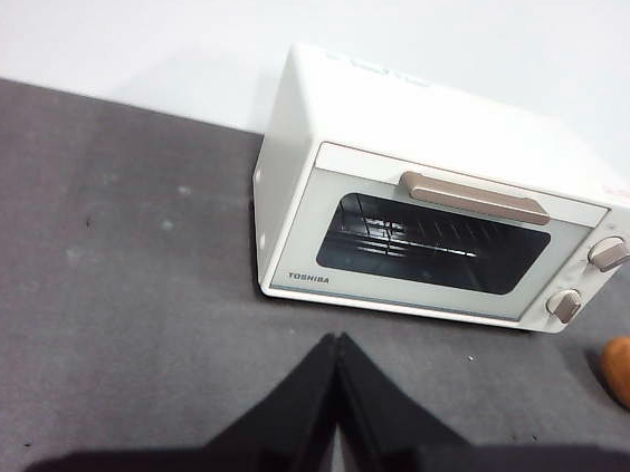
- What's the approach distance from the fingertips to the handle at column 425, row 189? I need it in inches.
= 11.2
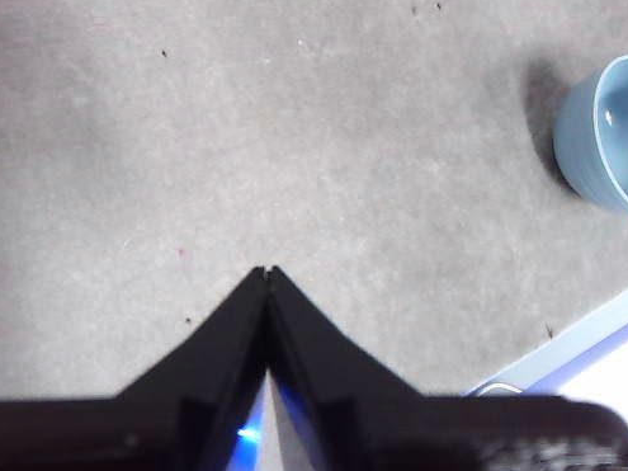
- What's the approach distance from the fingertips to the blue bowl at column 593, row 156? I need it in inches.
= 10.5
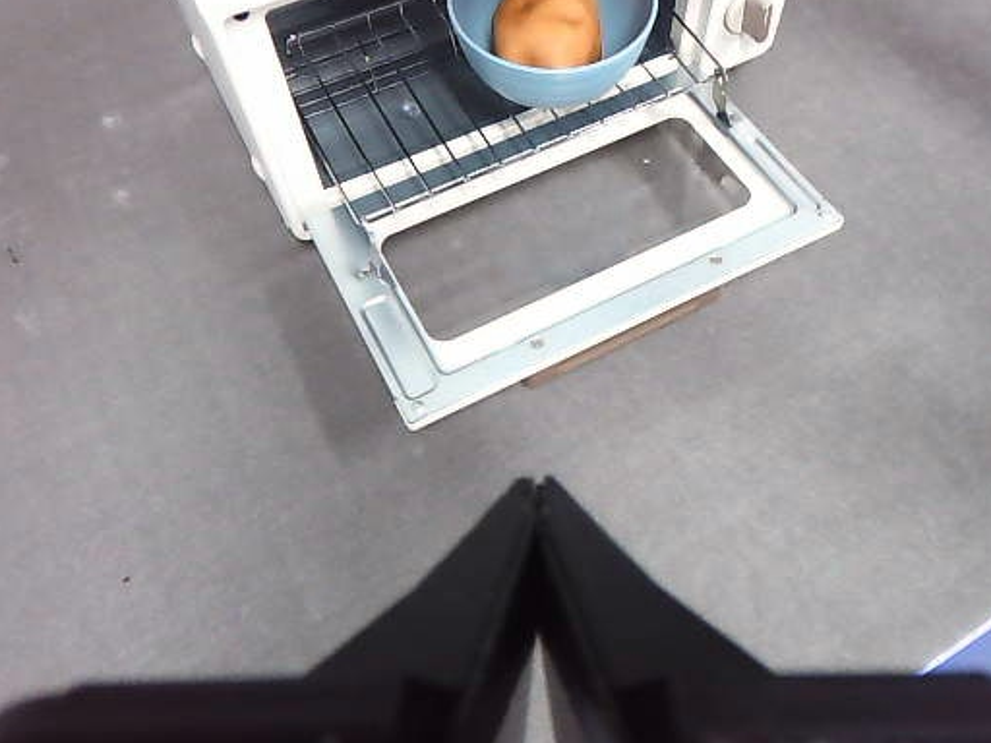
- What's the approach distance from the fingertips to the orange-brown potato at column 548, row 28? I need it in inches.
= 17.4
